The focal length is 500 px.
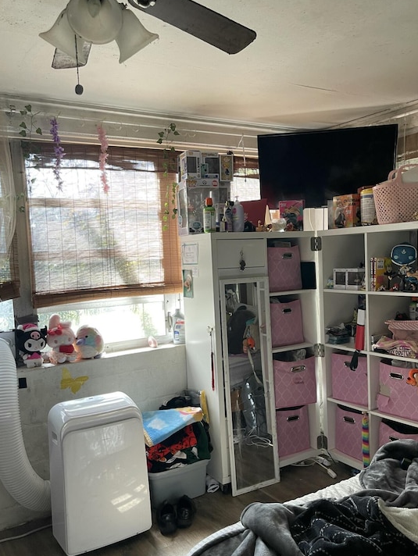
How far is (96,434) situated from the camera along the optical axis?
8.32 feet

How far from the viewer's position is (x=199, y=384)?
3.27 m

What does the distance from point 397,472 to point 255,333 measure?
133cm

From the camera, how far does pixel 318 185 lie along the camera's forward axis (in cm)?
365

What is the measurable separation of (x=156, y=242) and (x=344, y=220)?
127cm

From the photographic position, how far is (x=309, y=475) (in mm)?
3266

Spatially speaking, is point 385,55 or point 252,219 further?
point 252,219

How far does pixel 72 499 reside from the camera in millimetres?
2460

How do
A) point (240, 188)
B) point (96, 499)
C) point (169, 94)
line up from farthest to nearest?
point (240, 188) → point (169, 94) → point (96, 499)

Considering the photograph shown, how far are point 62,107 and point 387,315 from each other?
2392 millimetres

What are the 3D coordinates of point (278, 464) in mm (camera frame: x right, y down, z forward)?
(452, 1210, 3214)

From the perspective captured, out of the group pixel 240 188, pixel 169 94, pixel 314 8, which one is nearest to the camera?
pixel 314 8

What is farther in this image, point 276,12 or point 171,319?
point 171,319

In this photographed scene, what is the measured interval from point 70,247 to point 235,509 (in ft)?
6.12

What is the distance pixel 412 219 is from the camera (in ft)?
9.12

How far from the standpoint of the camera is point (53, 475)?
8.58 feet

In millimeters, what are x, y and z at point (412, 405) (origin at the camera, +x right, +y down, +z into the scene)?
(1164, 729, 2820)

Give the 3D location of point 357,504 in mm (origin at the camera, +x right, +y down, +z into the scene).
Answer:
(506, 773, 1676)

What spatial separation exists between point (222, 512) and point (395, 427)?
116cm

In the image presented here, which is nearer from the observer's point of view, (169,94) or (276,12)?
(276,12)

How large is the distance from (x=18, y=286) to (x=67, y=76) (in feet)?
3.98

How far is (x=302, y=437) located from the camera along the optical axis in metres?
3.42

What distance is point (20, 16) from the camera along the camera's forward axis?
2002 millimetres
